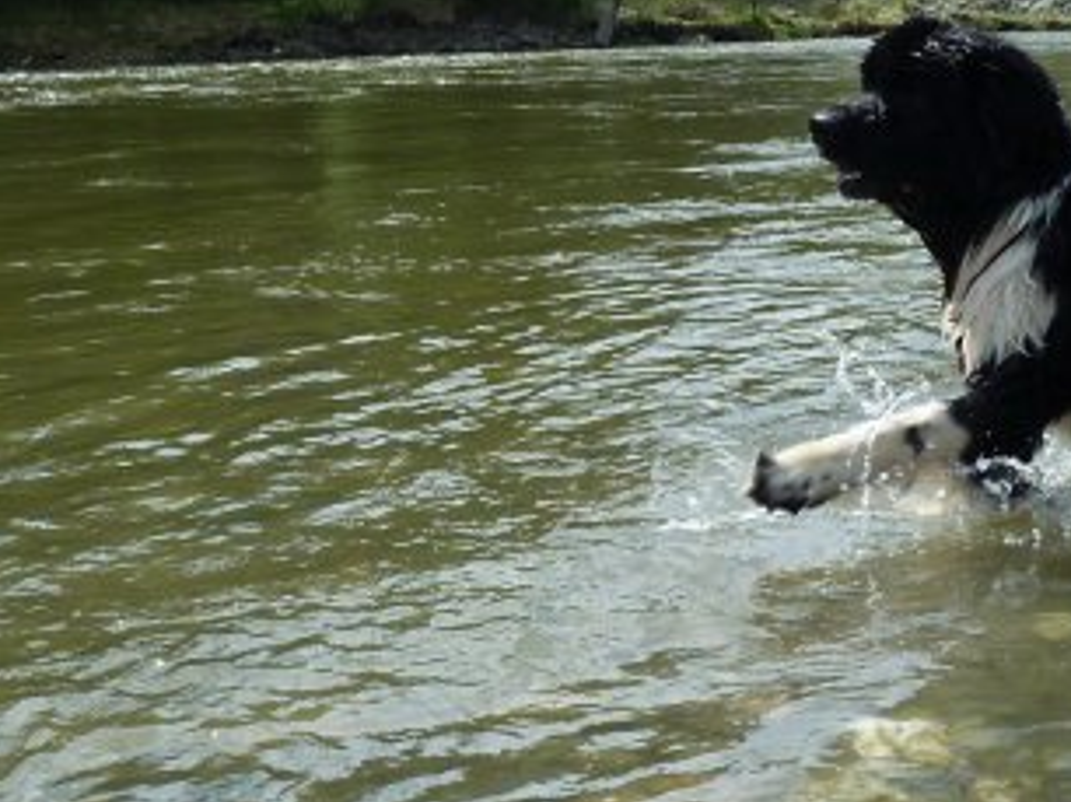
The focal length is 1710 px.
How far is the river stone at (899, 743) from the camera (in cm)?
351.0
